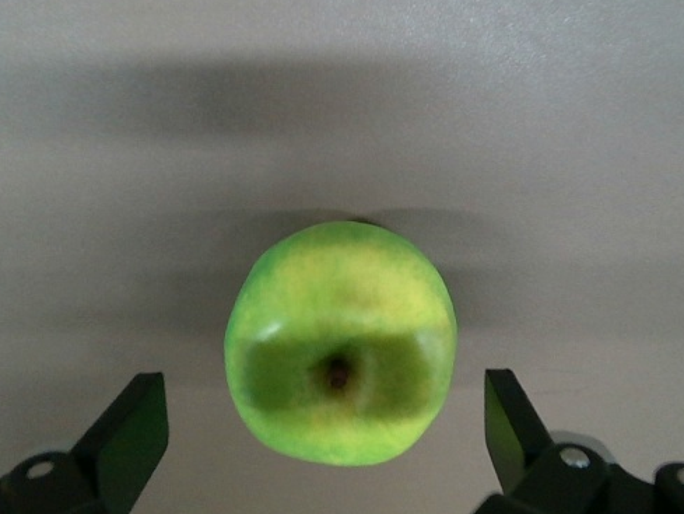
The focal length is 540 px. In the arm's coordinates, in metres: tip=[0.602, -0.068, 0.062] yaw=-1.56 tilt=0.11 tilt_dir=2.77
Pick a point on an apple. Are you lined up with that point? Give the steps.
Apple: at (342, 343)
Where the gripper would land: (325, 381)
Error right in the picture ≈ 0.005 m
Error up in the picture ≈ 0.013 m
Picture right, in the arm's axes = (cos(yaw), sin(yaw)) = (cos(-1.56), sin(-1.56)) = (0.011, -1.000)
Picture up, in the arm's axes = (-sin(yaw), cos(yaw)) = (1.000, 0.011)
Move = error right × picture right + error up × picture up = 0.005 × (0.011, -1.000) + 0.013 × (1.000, 0.011) = (0.013, -0.005) m
Target = tip + move = (0.602, -0.068) + (0.013, -0.005) = (0.615, -0.073) m
Length of the move = √(0.013² + (-0.005)²) = 0.014 m
Lined up (within 0.02 m)? 0.014 < 0.02, so yes
